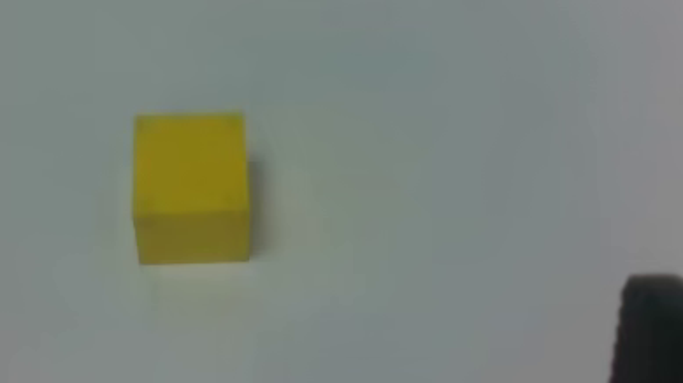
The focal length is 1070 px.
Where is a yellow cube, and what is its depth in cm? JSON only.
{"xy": [190, 157], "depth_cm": 38.0}
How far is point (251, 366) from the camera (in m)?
0.370
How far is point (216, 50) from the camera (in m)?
0.458
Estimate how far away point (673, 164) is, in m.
0.419
